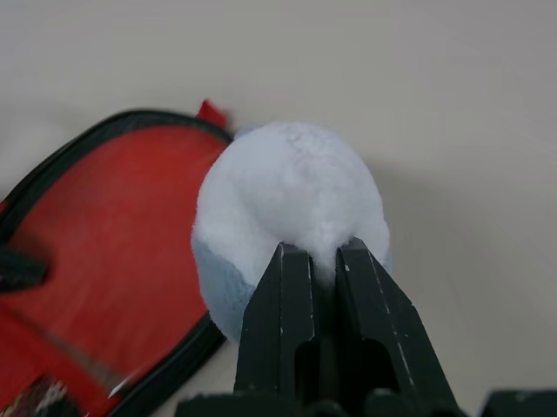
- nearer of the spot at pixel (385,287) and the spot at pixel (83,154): spot at pixel (385,287)
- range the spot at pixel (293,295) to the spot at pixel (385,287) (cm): 1.9
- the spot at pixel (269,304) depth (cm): 6.9
